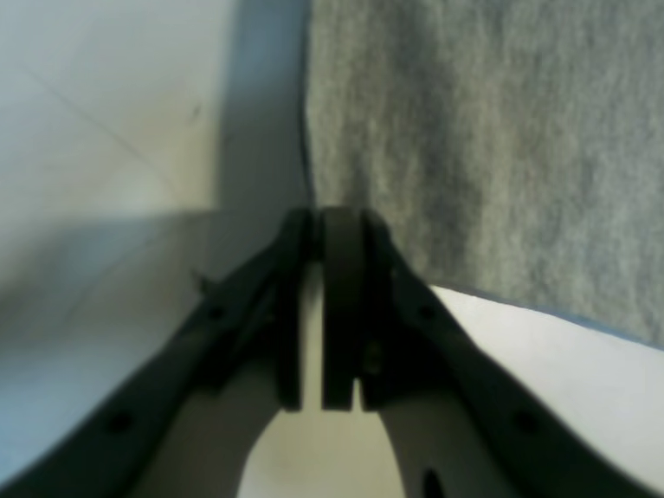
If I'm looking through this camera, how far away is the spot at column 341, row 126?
approximately 11.8 cm
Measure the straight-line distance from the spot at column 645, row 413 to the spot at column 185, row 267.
approximately 17.9 cm
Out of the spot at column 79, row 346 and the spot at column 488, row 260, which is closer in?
the spot at column 79, row 346
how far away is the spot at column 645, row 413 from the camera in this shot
approximately 17.8 cm
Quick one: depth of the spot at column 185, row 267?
approximately 10.8 cm
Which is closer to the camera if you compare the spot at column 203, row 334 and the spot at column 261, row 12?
the spot at column 203, row 334
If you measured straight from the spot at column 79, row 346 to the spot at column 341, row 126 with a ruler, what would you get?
approximately 7.9 cm
